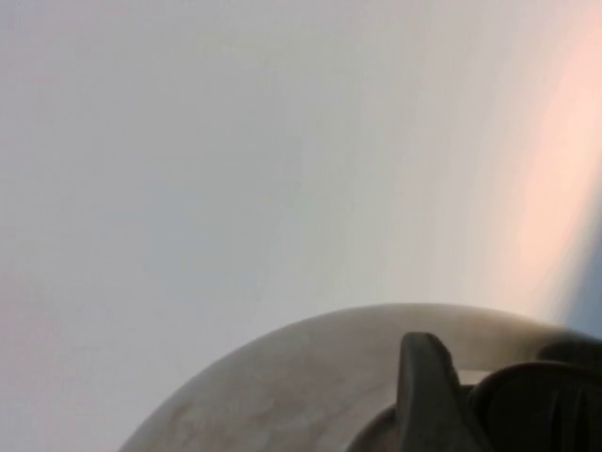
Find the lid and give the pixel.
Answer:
[302,378]

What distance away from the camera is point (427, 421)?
79 mm
